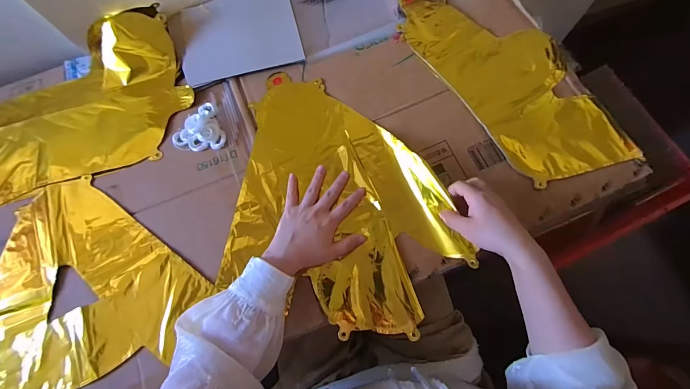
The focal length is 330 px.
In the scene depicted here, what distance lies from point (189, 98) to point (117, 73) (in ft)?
0.449

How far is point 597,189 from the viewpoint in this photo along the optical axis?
0.489 metres

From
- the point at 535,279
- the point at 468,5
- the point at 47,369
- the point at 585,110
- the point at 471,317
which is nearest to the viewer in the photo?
the point at 535,279

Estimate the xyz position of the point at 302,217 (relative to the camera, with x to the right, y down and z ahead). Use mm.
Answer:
(-58, 32, 456)

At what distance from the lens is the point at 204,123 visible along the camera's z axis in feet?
1.701

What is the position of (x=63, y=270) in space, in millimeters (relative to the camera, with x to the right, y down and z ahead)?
(-401, 108, 472)

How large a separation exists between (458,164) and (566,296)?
0.716 feet

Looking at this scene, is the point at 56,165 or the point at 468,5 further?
the point at 468,5

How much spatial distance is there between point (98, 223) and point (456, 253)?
51.6 centimetres

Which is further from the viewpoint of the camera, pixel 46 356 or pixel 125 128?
pixel 125 128

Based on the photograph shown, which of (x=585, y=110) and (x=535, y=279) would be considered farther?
(x=585, y=110)

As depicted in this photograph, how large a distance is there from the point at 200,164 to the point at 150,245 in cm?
13.6

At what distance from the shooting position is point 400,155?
1.608 ft

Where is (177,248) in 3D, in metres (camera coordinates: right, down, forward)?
(-0.242, 0.078, 0.478)

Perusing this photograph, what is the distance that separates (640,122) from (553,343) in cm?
71.2

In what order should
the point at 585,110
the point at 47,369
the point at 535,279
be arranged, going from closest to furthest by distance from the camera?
the point at 535,279, the point at 47,369, the point at 585,110

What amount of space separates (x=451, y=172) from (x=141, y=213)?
46.7 centimetres

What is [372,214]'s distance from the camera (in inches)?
18.79

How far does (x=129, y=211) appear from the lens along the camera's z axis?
0.492m

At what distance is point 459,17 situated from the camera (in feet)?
1.863

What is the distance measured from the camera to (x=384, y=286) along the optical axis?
0.452 meters

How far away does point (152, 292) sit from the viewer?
0.460 metres

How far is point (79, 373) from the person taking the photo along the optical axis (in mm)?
437
